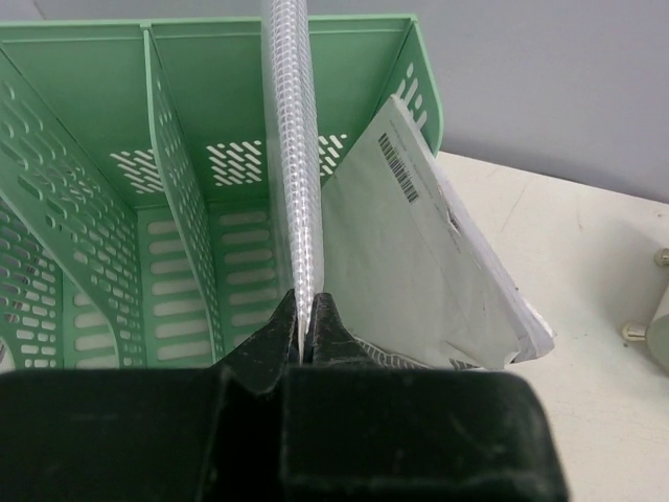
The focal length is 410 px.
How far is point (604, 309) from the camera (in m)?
0.526
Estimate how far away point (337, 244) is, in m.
0.369
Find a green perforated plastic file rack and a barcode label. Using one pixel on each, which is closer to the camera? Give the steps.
Green perforated plastic file rack: pixel (138, 264), depth ≈ 45.0 cm
Barcode label: pixel (395, 164), depth ≈ 27.4 cm
Compare the depths: 27.4 < 45.0
Closer: barcode label
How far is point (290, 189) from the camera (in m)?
0.138
